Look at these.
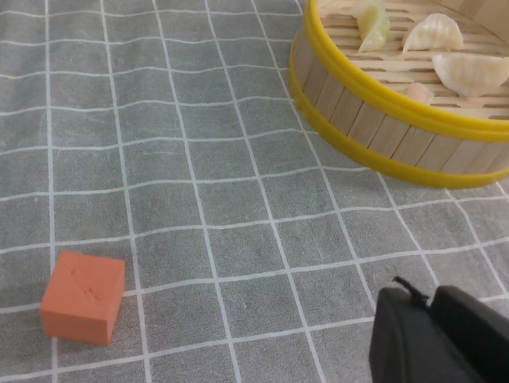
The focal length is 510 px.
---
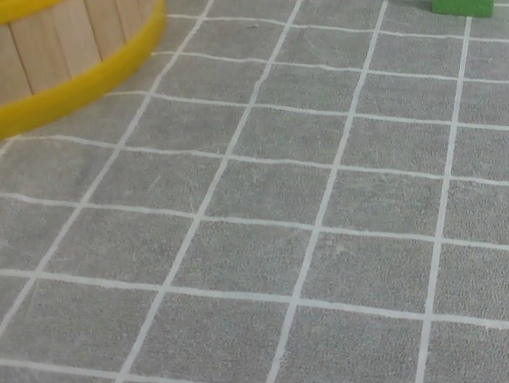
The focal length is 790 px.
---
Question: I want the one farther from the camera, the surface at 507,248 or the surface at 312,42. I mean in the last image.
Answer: The surface at 312,42

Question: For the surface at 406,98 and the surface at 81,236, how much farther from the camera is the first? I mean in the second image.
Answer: 0.052 m

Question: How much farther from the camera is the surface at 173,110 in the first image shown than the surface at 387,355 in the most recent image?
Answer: 0.138 m

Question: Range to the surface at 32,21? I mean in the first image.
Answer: 0.433 m

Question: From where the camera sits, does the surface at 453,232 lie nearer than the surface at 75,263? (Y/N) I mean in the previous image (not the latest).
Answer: N

